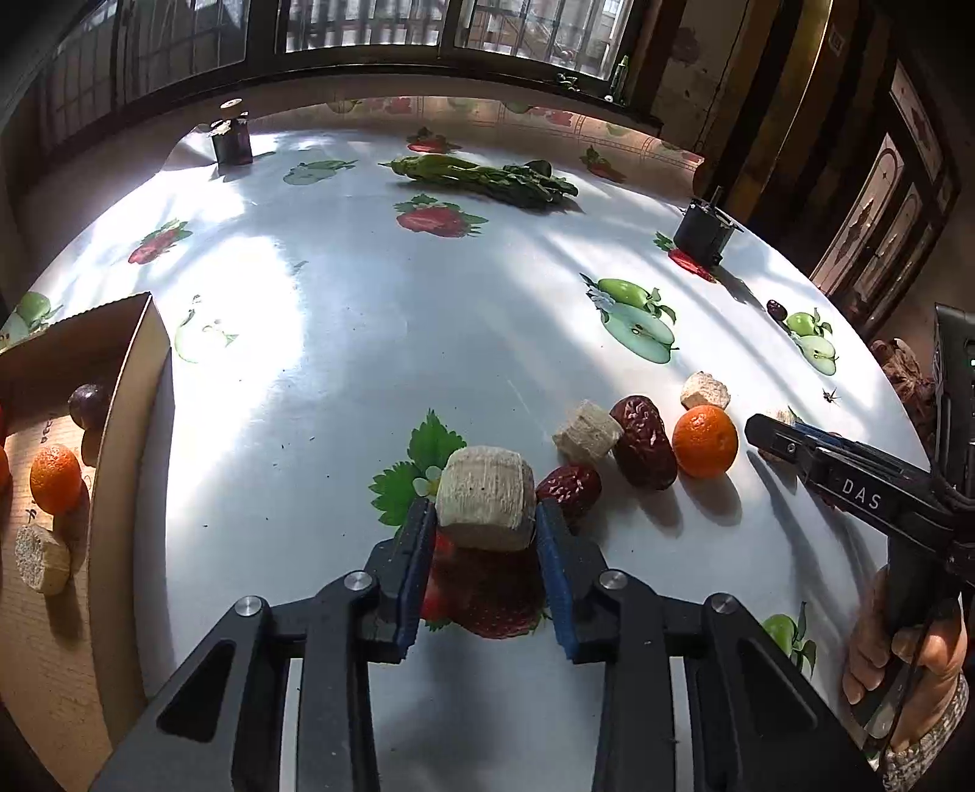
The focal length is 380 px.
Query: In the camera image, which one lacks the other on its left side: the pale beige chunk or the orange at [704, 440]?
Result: the pale beige chunk
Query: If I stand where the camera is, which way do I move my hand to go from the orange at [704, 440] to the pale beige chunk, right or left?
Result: left
